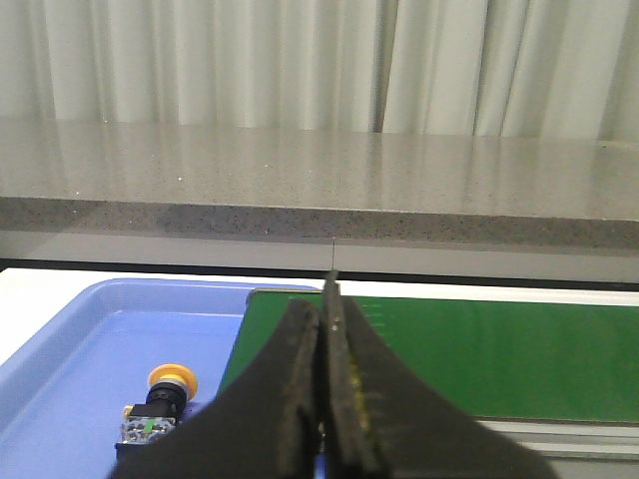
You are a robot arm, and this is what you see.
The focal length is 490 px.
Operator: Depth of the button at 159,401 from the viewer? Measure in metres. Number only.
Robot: 0.346
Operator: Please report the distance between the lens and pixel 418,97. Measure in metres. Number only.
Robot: 1.013
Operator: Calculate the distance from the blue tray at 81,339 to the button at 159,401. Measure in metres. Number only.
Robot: 0.149
